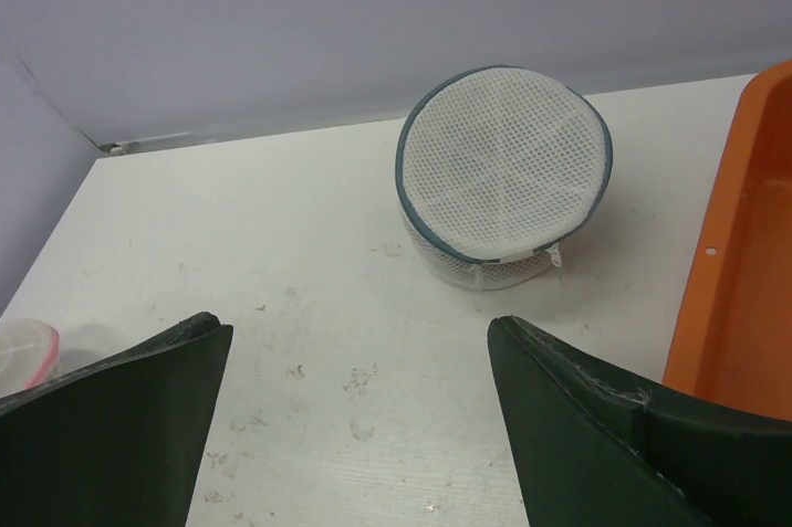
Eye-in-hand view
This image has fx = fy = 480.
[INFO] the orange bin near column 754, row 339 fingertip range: 36.4 cm
